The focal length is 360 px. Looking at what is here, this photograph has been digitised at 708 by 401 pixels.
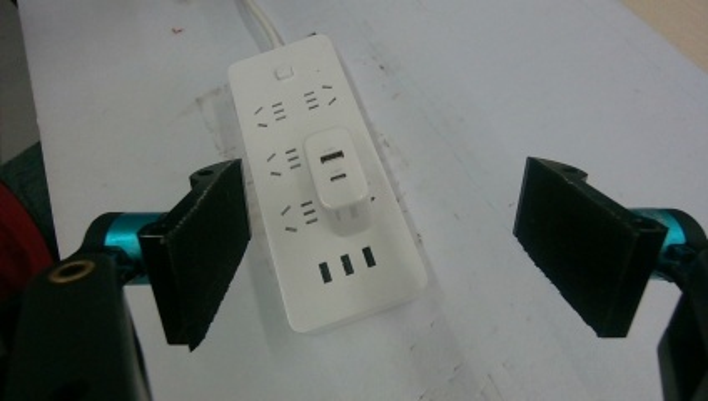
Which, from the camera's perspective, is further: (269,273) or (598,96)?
(598,96)

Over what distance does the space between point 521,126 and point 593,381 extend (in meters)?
0.175

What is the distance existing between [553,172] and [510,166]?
182 millimetres

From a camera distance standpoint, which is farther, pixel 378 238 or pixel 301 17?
pixel 301 17

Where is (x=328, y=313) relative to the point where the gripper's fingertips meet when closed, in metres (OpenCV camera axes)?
(-0.023, 0.059, 0.097)

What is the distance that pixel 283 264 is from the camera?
223 millimetres

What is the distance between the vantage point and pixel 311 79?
0.901 feet

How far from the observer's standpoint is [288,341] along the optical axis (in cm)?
23.5

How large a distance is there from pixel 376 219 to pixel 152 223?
161mm

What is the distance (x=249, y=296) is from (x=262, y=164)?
0.299 feet

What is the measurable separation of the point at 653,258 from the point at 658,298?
0.661 feet

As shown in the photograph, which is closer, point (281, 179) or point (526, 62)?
point (281, 179)

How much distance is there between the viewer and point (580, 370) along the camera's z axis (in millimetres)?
211

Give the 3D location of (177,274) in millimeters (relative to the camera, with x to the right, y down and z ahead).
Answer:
(-36, 15, 74)

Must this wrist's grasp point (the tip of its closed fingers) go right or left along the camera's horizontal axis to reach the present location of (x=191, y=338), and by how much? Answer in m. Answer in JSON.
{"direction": "left", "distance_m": 0.044}

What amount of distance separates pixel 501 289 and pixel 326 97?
0.179 m

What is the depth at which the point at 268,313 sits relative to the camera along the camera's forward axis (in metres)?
0.243

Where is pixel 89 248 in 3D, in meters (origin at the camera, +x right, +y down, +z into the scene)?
(-0.056, 0.010, 0.077)

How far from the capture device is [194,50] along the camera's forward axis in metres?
0.339

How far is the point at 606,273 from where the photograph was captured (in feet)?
0.256

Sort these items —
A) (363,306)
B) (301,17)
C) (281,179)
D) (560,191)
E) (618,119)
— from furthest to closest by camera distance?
(301,17), (618,119), (281,179), (363,306), (560,191)

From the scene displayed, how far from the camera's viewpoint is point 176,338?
7.8 centimetres

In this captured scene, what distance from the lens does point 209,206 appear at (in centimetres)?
8.8

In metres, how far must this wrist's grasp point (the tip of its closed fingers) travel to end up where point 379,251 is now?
0.111

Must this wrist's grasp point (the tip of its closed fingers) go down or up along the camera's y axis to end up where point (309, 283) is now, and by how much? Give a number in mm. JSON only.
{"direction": "down", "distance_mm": 43}

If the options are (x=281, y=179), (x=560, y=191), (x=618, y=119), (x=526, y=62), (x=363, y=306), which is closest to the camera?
(x=560, y=191)

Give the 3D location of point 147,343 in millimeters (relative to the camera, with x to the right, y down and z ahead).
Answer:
(-139, 97, 243)
